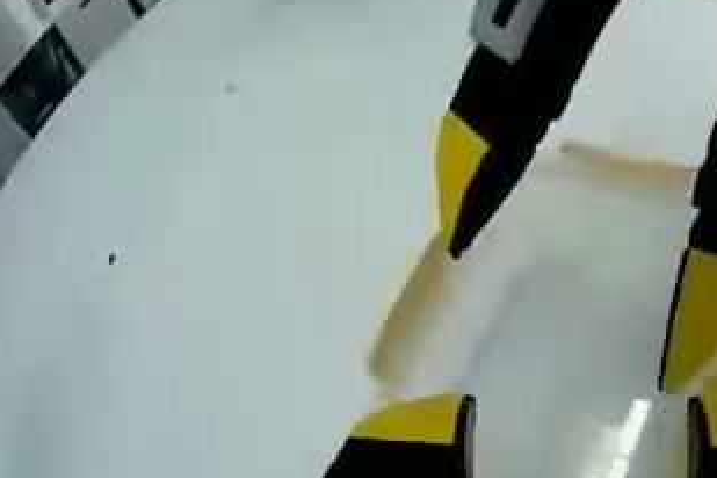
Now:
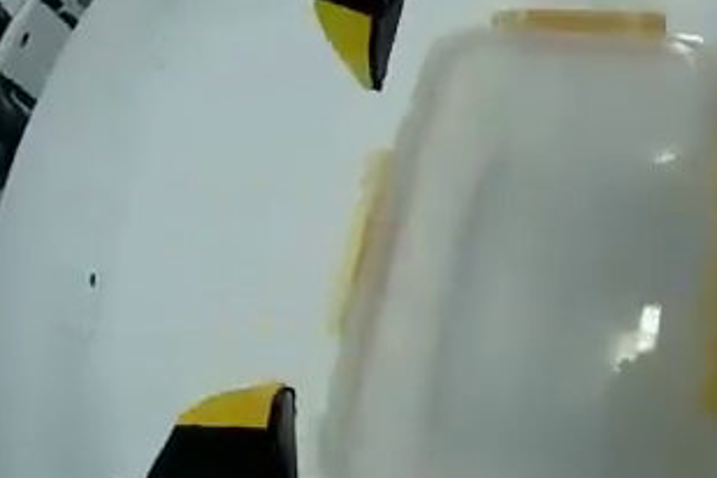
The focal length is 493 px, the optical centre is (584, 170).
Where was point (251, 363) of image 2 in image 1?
[268, 380]
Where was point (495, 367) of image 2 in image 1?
[501, 433]
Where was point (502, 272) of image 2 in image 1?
[523, 355]
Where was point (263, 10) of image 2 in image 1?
[339, 67]
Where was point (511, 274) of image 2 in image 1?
[531, 358]
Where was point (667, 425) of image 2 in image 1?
out of view
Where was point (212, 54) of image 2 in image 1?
[282, 92]
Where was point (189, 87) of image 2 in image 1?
[253, 114]
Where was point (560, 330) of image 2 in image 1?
[565, 412]
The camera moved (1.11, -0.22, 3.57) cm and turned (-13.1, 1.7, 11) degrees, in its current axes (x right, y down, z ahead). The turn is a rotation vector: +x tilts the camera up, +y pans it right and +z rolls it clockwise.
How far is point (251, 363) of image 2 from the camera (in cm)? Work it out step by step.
Match in image 1: (268, 380)
Lens distortion: too large to triangulate
Estimated depth ≈ 20.3 cm
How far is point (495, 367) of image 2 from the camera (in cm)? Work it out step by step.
Match in image 1: (501, 433)
Lens distortion: too large to triangulate
Estimated depth ≈ 18.8 cm
